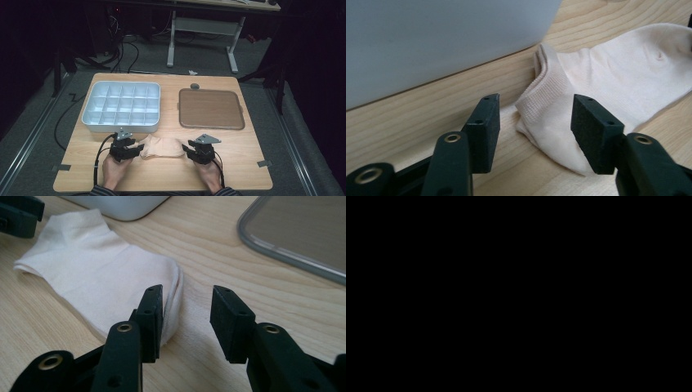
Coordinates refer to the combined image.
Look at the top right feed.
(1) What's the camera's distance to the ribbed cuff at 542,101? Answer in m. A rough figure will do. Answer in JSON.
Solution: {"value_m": 0.10}
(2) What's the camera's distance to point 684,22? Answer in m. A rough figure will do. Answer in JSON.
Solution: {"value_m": 0.23}
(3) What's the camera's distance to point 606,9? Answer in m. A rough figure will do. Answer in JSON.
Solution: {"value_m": 0.22}
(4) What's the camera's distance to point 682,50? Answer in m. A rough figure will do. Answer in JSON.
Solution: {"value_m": 0.17}
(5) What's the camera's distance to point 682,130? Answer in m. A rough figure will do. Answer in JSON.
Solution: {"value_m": 0.15}
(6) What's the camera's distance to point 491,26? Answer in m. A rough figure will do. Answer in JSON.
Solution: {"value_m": 0.11}
